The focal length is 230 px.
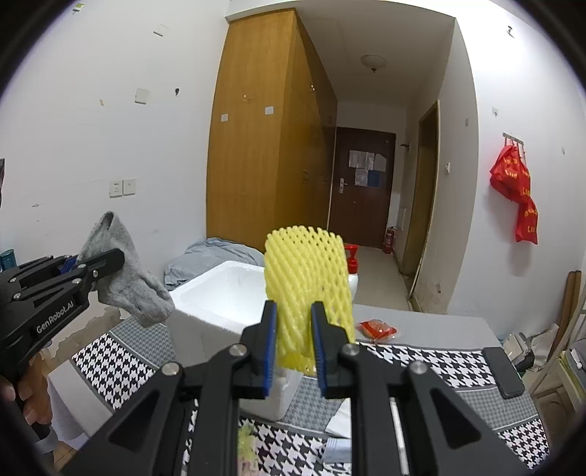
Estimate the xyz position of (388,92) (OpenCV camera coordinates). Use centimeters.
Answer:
(137.8, -229.8, 247.1)

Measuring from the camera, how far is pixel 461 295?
1.130m

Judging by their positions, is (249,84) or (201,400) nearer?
(201,400)

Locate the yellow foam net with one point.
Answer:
(306, 278)

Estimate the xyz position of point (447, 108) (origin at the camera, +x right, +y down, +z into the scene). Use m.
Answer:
(1.294, -1.189, 1.279)

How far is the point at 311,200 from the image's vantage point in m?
2.437

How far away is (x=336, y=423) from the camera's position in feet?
0.786

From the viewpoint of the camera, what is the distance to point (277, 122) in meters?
1.308

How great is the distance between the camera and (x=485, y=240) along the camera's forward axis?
0.999 meters

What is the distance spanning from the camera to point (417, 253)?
2492mm

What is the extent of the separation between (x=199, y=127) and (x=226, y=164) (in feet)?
1.192

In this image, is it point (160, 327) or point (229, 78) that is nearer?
point (160, 327)

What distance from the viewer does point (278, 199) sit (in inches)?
59.24

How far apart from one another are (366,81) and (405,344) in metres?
3.199

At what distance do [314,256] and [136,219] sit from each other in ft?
4.142

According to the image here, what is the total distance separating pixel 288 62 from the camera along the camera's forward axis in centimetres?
117.0

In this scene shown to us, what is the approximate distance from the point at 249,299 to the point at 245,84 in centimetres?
158.3

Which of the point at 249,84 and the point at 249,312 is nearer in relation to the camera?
the point at 249,312
